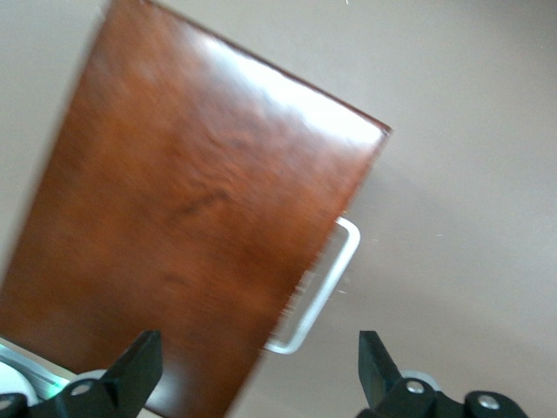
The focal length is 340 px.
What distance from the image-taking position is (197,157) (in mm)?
286

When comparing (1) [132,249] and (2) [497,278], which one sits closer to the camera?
(1) [132,249]

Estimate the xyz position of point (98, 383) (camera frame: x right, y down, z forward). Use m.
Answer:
(-0.059, 0.055, 0.108)

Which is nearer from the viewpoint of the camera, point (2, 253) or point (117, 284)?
point (117, 284)

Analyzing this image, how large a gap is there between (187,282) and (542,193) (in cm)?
49.7

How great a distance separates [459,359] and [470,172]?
288 millimetres

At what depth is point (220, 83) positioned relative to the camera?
0.906 feet

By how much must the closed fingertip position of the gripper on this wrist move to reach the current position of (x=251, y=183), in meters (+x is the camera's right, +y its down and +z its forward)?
(-0.015, -0.087, 0.123)

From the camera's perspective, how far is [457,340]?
51.6cm

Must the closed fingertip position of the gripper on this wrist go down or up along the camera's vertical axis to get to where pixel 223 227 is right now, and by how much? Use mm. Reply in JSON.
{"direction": "up", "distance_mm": 49}

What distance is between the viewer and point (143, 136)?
0.286 m

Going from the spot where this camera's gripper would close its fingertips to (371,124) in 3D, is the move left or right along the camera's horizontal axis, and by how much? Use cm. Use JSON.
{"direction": "right", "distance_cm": 8.4}

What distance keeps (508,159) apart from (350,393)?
42.6 centimetres

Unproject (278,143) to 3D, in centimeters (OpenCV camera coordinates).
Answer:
(-0.2, -5.8, 28.1)

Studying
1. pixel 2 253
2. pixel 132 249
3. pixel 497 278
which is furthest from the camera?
pixel 2 253

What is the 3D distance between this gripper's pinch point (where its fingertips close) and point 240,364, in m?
0.172

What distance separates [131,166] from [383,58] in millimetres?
363

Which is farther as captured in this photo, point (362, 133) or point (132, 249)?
point (132, 249)

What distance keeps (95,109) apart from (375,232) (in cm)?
38.5

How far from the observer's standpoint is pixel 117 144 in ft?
0.947

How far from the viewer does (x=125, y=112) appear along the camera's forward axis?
0.932 feet

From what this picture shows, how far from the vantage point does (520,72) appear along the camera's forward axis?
1.489ft

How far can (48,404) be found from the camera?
0.347ft

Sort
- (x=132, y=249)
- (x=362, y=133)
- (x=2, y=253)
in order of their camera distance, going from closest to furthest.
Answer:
1. (x=362, y=133)
2. (x=132, y=249)
3. (x=2, y=253)

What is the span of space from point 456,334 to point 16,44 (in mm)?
786

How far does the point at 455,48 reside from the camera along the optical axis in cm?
45.4

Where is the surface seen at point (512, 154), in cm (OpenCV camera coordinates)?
(32.5, -8.2, 47.0)
